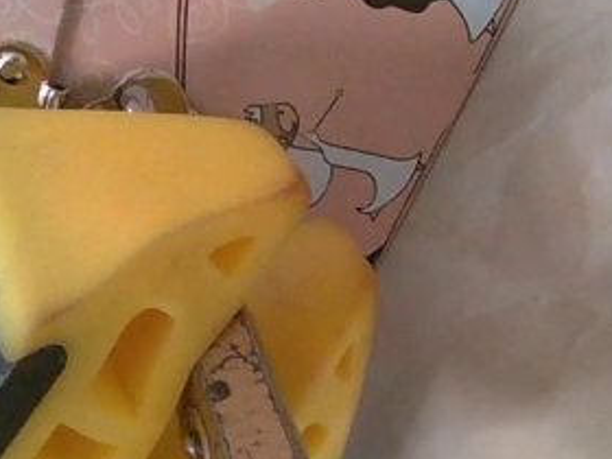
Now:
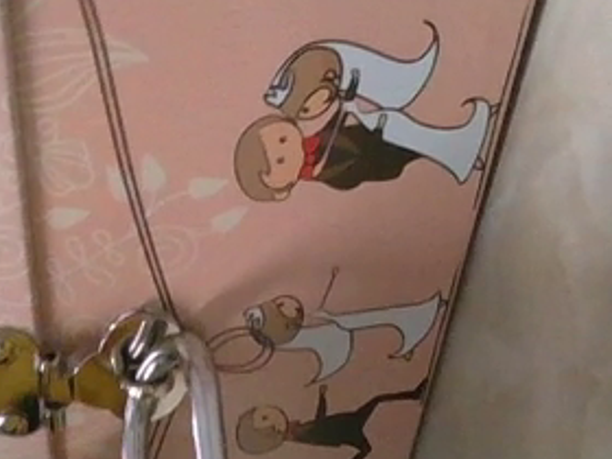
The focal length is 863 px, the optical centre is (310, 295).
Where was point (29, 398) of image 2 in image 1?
hidden
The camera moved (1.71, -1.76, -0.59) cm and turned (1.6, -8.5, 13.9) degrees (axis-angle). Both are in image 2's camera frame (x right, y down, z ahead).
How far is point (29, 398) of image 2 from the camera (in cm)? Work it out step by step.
Match in image 1: hidden, so can't triangulate
Estimated depth: about 13.2 cm
